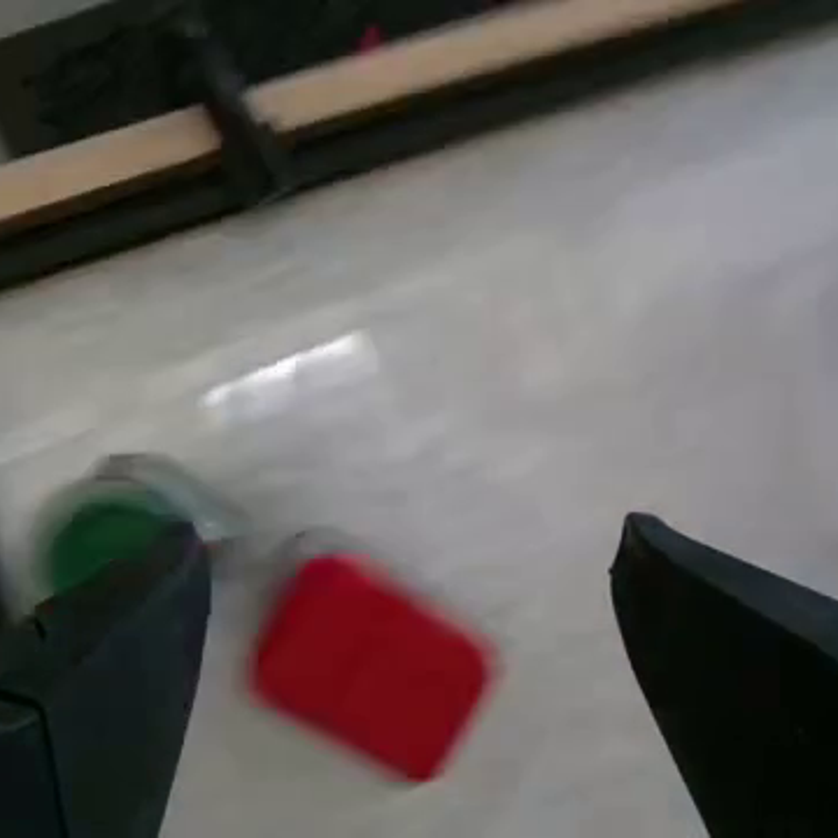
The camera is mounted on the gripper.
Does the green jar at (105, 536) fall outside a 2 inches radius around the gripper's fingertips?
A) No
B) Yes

B

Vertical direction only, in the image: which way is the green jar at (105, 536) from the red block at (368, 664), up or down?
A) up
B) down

A

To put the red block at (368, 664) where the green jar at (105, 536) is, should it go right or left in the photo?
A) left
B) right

A

